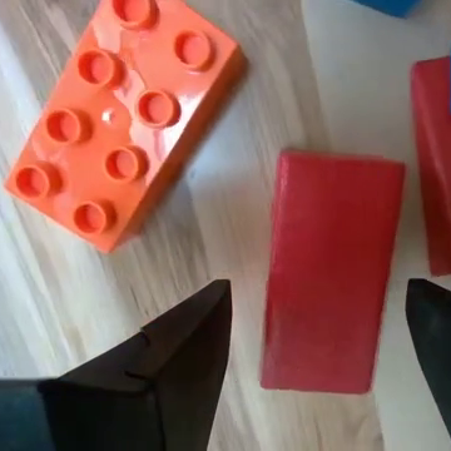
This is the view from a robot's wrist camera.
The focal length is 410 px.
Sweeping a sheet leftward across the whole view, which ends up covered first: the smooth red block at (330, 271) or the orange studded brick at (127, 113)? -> the smooth red block
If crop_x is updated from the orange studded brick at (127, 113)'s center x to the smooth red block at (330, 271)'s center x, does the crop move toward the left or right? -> right
